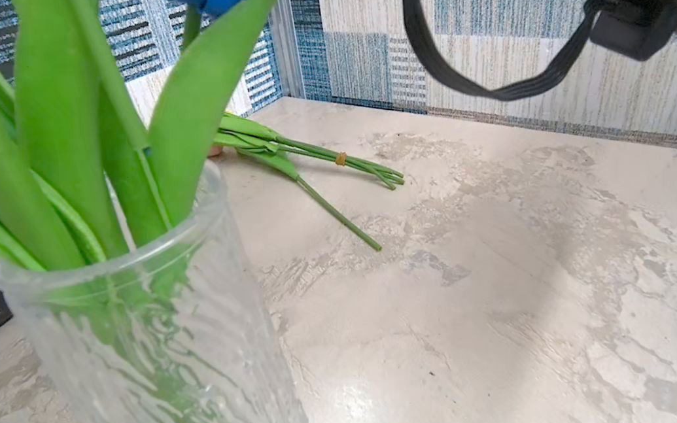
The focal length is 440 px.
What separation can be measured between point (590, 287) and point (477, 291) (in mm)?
92

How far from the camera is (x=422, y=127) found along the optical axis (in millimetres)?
656

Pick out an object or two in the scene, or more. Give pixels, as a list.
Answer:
- ribbed glass vase (196,389)
- thin band (340,159)

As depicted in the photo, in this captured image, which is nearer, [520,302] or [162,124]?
[162,124]

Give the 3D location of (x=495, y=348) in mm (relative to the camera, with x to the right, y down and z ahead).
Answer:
(117, 95, 317)

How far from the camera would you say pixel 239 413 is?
0.15 m

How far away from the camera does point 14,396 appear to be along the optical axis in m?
0.35

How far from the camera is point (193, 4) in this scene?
0.13 meters

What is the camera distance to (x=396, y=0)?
0.69 metres

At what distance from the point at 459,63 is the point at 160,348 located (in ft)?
2.15

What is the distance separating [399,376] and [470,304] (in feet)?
0.29

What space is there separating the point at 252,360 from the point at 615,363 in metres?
0.27

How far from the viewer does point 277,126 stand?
2.422 ft

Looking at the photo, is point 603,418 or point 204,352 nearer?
point 204,352

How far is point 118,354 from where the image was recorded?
0.12m

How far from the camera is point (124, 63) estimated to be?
627 millimetres

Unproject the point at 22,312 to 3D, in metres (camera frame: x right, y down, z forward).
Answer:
(-0.083, 0.025, 0.121)

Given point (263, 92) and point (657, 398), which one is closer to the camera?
point (657, 398)
